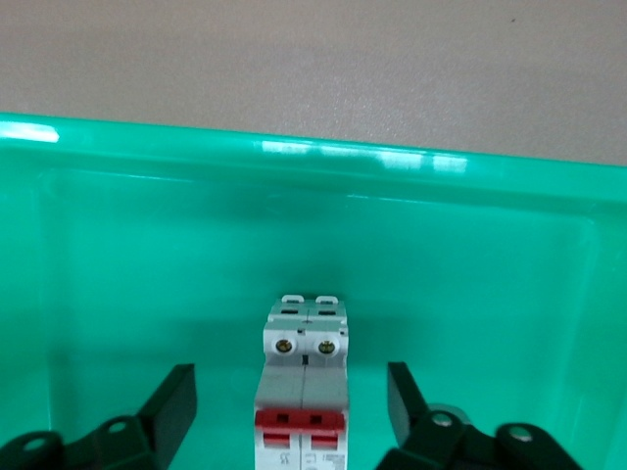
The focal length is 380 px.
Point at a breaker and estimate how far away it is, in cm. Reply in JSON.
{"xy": [301, 399], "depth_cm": 13.9}
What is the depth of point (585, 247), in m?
0.184
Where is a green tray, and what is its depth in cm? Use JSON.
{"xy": [153, 240], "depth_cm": 19.4}
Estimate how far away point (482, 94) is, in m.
0.175
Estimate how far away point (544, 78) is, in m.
0.172
